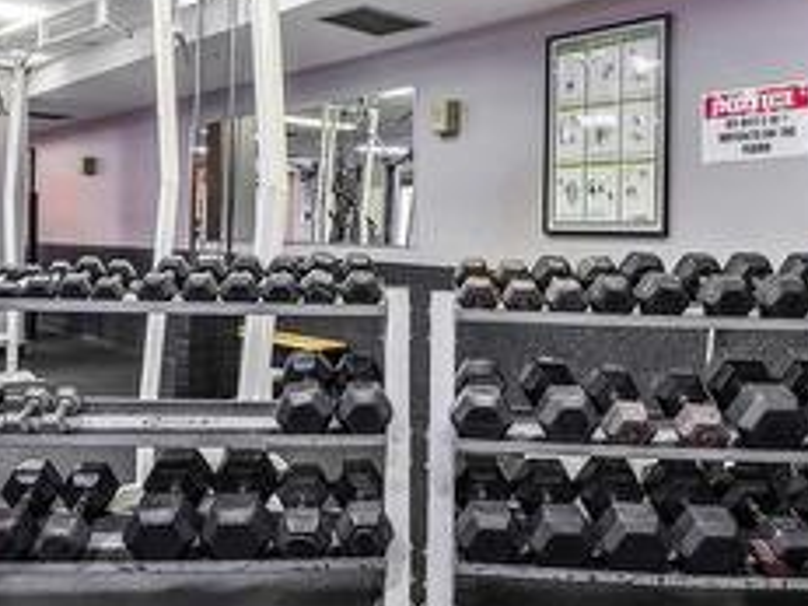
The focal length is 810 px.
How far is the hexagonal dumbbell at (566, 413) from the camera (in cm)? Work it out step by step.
Endpoints: (536, 415), (595, 415)
Physical span ≈ 17.4 cm
Span in pixels = 595 - 536 = 59 px
Distance = focal length * physical span / span in pixels = 810 * 17.4 / 59 = 238.9 cm
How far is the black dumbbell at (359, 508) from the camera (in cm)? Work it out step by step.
Endpoints: (363, 459), (363, 557)
Physical span ≈ 28.2 cm
Span in pixels = 557 - 459 = 98 px
Distance = focal length * physical span / span in pixels = 810 * 28.2 / 98 = 233.1 cm
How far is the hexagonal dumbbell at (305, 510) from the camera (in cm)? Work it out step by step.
Endpoints: (306, 463), (304, 558)
Physical span ≈ 27.8 cm
Span in pixels = sqrt((306 - 304)^2 + (558 - 463)^2) = 95 px
Distance = focal length * physical span / span in pixels = 810 * 27.8 / 95 = 237.0 cm
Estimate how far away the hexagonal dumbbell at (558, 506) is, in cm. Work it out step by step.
Endpoints: (548, 459), (561, 566)
Physical span ≈ 31.5 cm
Span in pixels = sqrt((561 - 548)^2 + (566 - 459)^2) = 108 px
Distance = focal length * physical span / span in pixels = 810 * 31.5 / 108 = 236.2 cm
